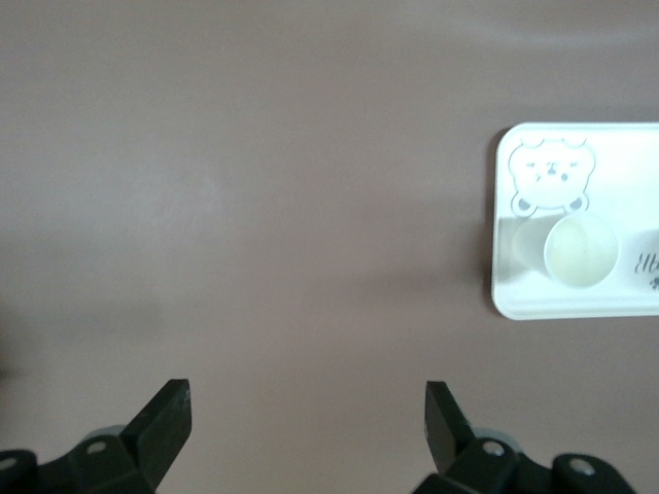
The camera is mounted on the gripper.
Which way should the gripper move sideways to bump into the cup, right or left, from the camera's view?
Answer:
right
To drag the cup away from the centre of the photo, which way should it be pulled, right or left?
Answer:
right
Panning which way, right or left, would carry the tray @ [559, 170] out of view before it ever reaches the centre?
Answer:
left
